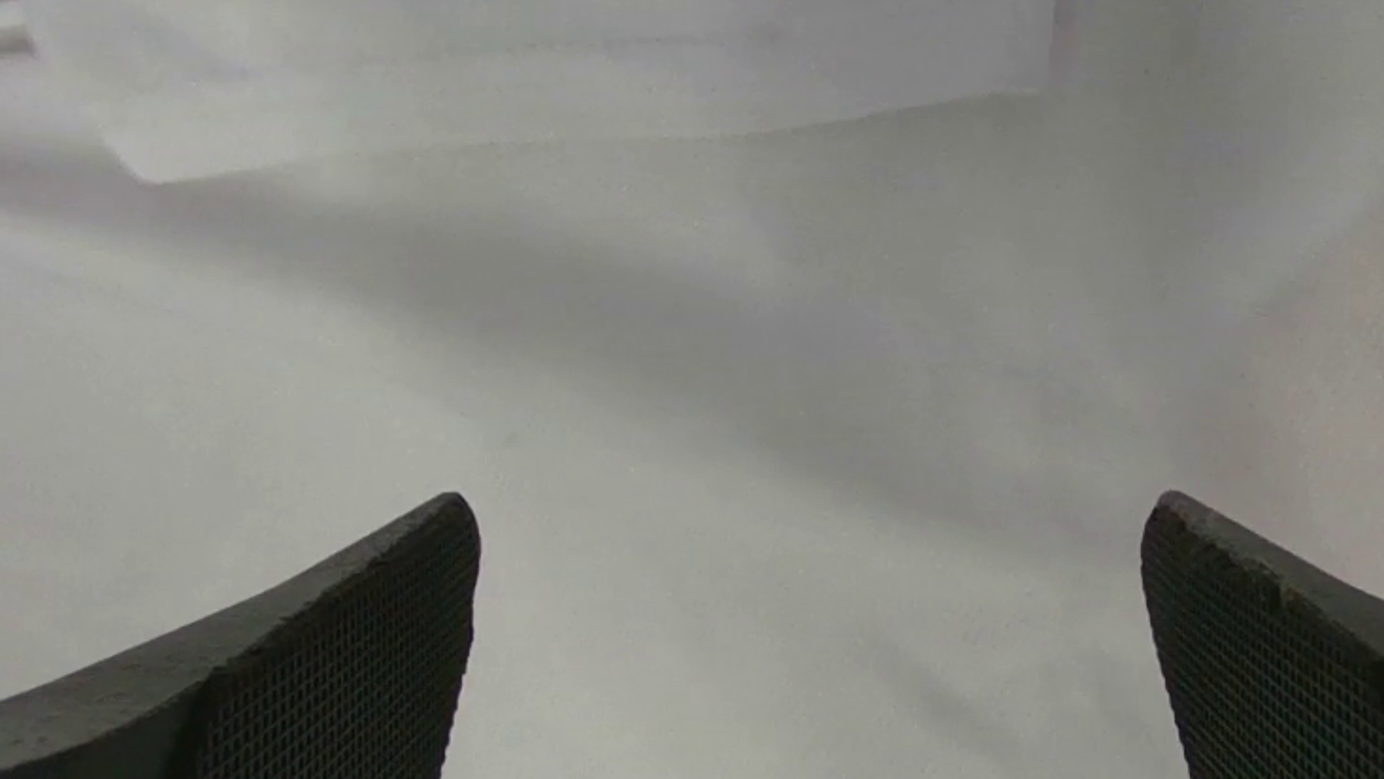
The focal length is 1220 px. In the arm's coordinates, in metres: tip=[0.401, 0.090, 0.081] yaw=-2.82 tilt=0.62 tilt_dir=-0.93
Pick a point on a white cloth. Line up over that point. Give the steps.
White cloth: pixel (815, 366)
Going straight down, the gripper lands at: (902, 363)
Gap right in the image ≈ -0.015 m
Gap up in the image ≈ -0.002 m
Image right, in the arm's axes = (cos(yaw), sin(yaw)) = (cos(-2.82), sin(-2.82)) = (-0.949, -0.316)
Image up, in the arm's axes = (-sin(yaw), cos(yaw)) = (0.316, -0.949)
Move = gap right × image right + gap up × image up = -0.015 × (-0.949, -0.316) + (-0.002) × (0.316, -0.949) = (0.014, 0.007) m
Goal = tip + move = (0.401, 0.090) + (0.014, 0.007) = (0.415, 0.097) m
Distance to move = √(0.014² + 0.007²) = 0.016 m
Already lined up (within 0.02 m)? 0.016 < 0.02, so yes
